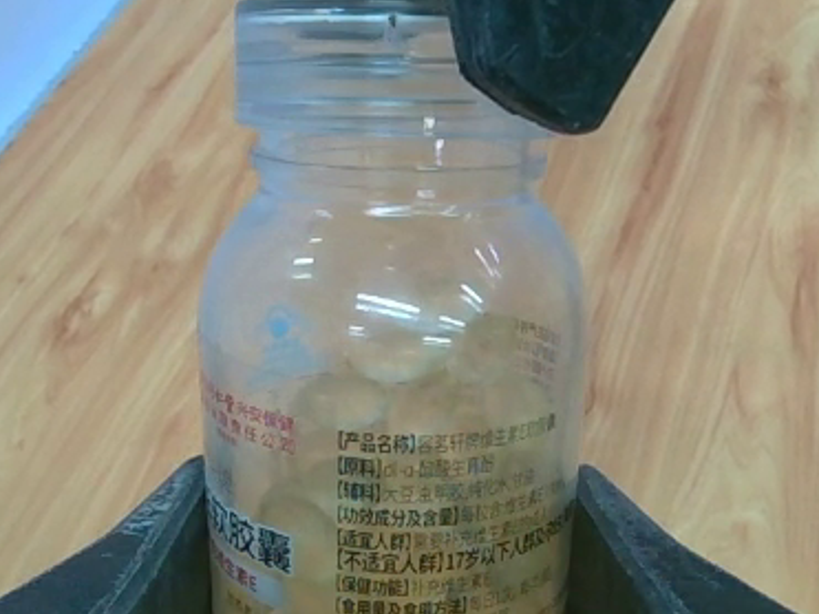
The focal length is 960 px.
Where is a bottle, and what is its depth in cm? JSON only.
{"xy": [391, 297], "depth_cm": 10.2}
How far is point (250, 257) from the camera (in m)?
0.107
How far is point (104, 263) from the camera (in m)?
0.584
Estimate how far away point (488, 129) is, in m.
0.102
